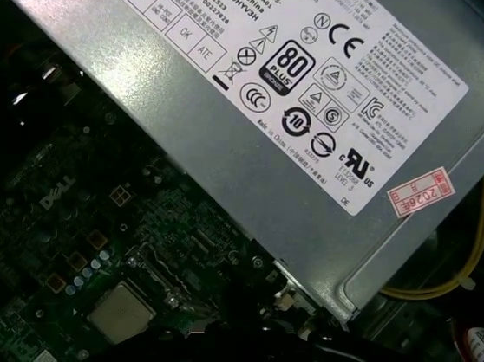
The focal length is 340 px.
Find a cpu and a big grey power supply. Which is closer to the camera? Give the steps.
Cpu: at (121, 313), depth: about 21.2 cm
Big grey power supply: at (302, 93), depth: about 8.2 cm
Compare the depths: 8.2 < 21.2
Closer to the camera: big grey power supply
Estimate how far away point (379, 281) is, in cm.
8.0
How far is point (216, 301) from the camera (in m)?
0.219
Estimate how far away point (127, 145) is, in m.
0.223
